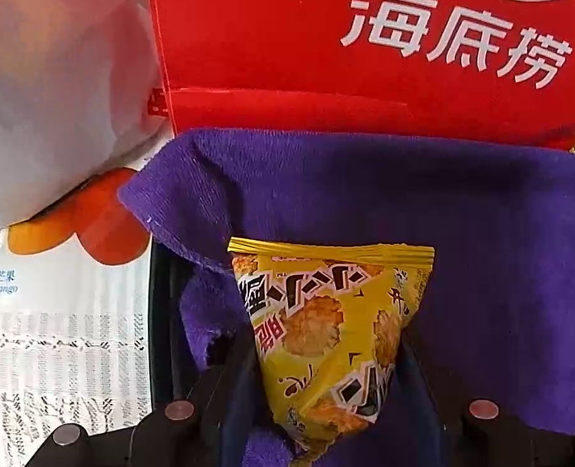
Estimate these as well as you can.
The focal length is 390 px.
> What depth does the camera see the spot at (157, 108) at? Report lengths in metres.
0.187 metres
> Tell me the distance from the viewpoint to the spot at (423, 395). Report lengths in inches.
3.1 inches
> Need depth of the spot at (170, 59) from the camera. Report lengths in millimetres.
128 millimetres
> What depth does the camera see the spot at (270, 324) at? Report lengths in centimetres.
10.5 centimetres
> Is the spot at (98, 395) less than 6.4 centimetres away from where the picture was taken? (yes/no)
No
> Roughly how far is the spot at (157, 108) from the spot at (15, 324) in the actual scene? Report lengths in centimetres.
12.7 centimetres
